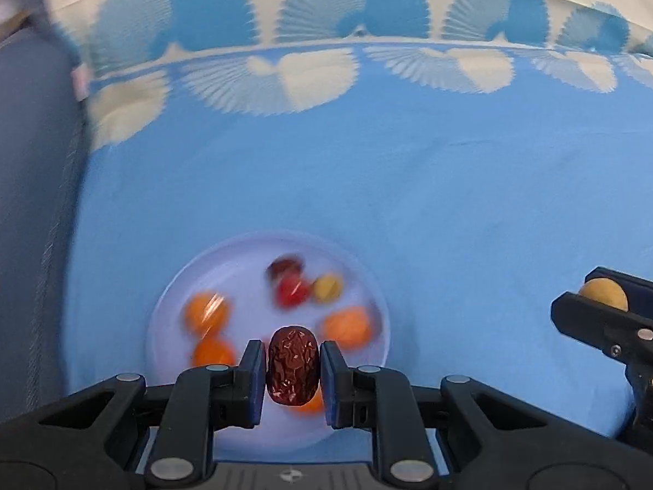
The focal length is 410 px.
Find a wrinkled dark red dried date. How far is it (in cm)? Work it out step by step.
Pixel: (292, 363)
Edge pixels: (291, 405), (294, 326)
Apparent size = sqrt((294 - 291)**2 + (405 - 326)**2) = 79 px
Actual size ~ 2.7 cm
Depth = focal length * actual size / apparent size = 410 * 2.7 / 79 = 14.0 cm
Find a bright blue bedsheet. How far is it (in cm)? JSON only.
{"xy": [478, 205], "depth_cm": 42.3}
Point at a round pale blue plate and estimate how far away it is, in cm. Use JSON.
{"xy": [231, 269], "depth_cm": 37.5}
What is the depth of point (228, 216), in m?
0.431
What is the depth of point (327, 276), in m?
0.355
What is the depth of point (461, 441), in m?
0.073
